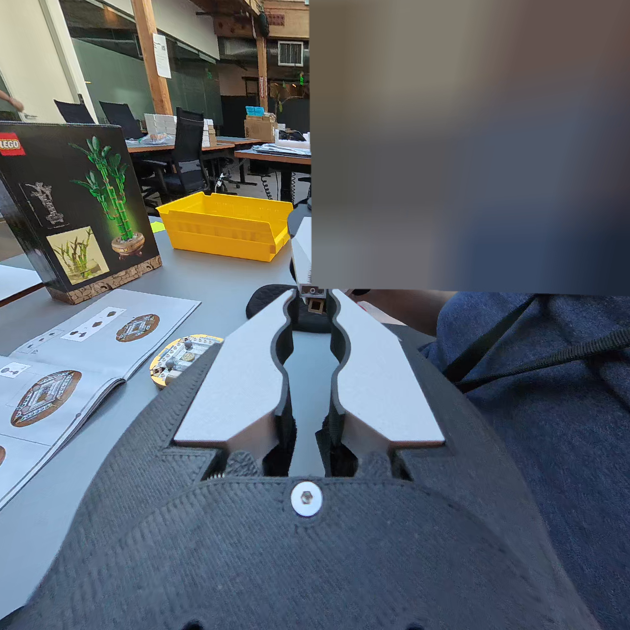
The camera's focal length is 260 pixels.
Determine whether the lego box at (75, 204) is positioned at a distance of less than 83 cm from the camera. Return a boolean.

true

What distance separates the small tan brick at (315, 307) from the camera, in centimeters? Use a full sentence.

Seen from the camera, the small tan brick at (315, 307) lies at a depth of 15.4 cm.

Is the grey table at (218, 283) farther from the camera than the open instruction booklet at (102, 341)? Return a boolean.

true

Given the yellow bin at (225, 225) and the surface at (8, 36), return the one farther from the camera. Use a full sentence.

Between the yellow bin at (225, 225) and the surface at (8, 36), the object deeper in the scene is the surface at (8, 36).

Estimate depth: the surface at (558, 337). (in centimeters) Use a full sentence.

The surface at (558, 337) lies at roughly 17.9 cm from the camera.

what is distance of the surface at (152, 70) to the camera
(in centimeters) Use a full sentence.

The surface at (152, 70) lies at roughly 358.2 cm from the camera.

